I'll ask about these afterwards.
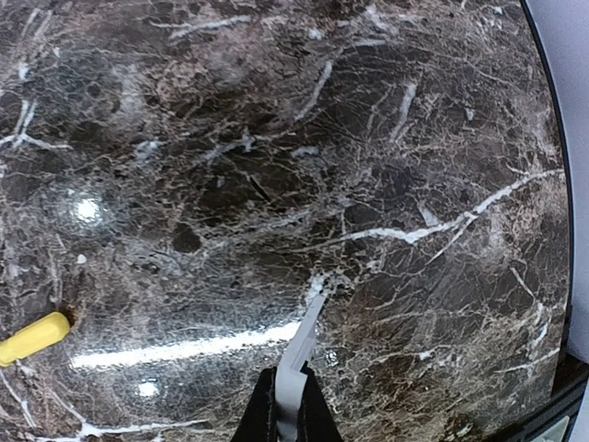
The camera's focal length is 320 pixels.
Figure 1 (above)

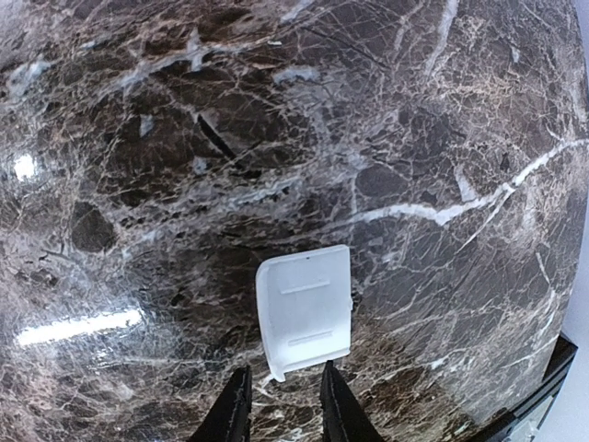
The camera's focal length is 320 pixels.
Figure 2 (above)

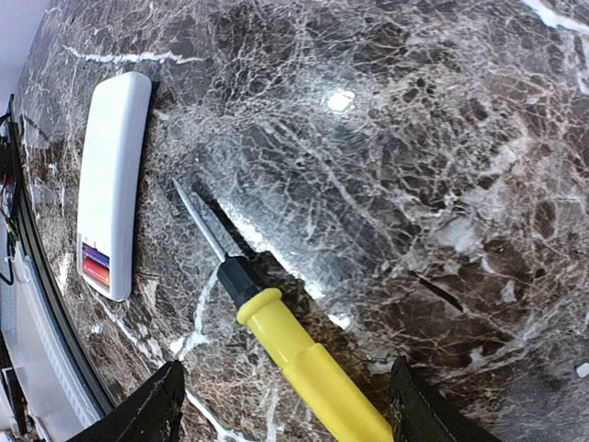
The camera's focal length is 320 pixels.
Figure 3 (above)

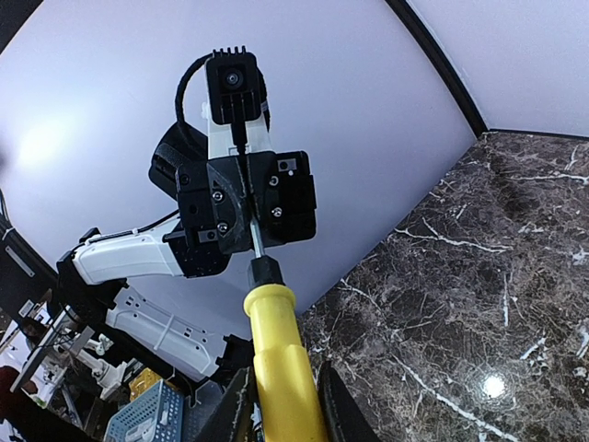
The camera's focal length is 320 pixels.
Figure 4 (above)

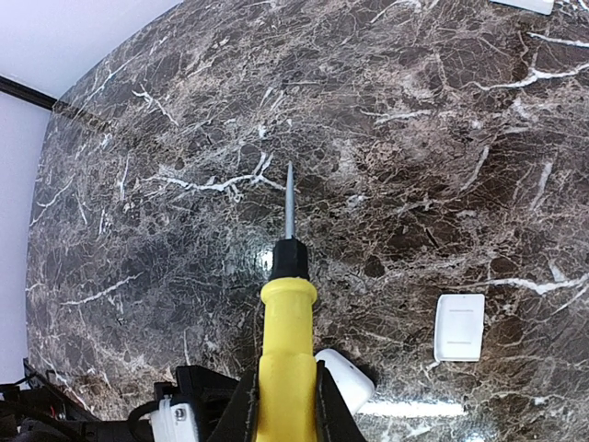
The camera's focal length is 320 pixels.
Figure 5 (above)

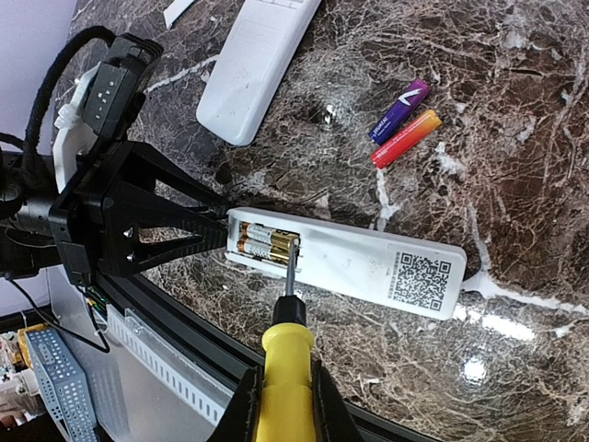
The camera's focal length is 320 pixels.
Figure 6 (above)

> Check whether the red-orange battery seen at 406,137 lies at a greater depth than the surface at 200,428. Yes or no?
No
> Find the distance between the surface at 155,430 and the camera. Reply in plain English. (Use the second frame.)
11.3 centimeters from the camera.
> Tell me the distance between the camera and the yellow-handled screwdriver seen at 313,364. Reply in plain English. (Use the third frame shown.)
Approximately 9.5 centimeters.
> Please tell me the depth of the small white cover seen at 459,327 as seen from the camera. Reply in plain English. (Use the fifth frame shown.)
Roughly 19.1 centimeters from the viewpoint.
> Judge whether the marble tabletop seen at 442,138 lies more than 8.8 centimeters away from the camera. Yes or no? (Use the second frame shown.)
Yes
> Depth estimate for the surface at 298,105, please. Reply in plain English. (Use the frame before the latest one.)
I'd estimate 28.8 centimeters.
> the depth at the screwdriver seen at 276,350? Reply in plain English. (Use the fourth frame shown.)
8.7 centimeters from the camera.
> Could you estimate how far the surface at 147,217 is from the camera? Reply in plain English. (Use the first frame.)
Approximately 16.5 centimeters.
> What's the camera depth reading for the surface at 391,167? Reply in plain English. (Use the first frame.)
It's roughly 17.4 centimeters from the lens.
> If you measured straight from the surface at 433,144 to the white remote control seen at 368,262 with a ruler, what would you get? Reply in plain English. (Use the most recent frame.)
That's roughly 7.2 centimeters.
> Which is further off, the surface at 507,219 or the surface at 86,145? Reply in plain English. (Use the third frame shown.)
The surface at 86,145 lies farther out.
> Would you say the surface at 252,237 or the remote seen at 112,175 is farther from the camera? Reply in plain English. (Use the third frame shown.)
Farther: the remote seen at 112,175
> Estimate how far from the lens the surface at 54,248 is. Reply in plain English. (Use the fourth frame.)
The surface at 54,248 sits about 57.5 centimeters away.
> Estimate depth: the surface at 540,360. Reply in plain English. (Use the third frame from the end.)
Close to 25.4 centimeters.
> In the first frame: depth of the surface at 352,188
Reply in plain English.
Roughly 17.3 centimeters from the viewpoint.
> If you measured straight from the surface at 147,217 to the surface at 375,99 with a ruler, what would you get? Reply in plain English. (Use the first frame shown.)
Just about 14.6 centimeters.
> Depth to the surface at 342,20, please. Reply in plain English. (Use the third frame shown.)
Roughly 10.3 centimeters.
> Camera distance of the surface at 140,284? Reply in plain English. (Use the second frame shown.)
About 9.5 centimeters from the camera.
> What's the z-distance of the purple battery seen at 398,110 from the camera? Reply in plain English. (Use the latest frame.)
Somewhere near 15.0 centimeters.
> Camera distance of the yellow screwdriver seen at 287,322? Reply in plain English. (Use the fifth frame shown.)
Estimated at 9.1 centimeters.
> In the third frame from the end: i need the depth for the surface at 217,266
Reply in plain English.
It's 33.9 centimeters away.
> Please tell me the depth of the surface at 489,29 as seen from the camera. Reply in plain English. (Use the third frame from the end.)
Maybe 44.6 centimeters.
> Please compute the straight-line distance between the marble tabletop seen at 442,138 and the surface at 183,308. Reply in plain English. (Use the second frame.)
roughly 11.5 centimeters
